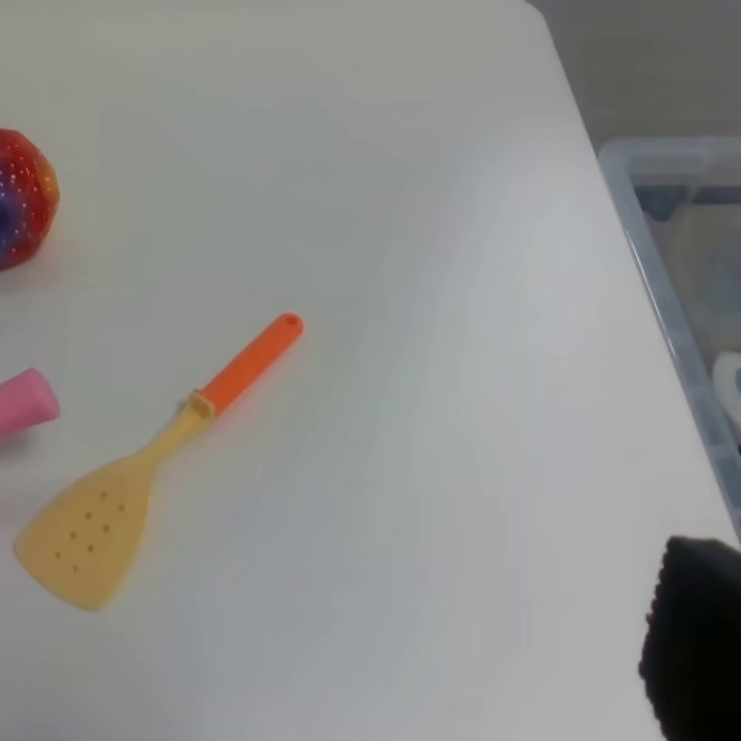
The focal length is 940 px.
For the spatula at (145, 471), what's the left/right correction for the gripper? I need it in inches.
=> left 1.6 in
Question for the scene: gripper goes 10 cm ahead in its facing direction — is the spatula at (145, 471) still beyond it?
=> yes
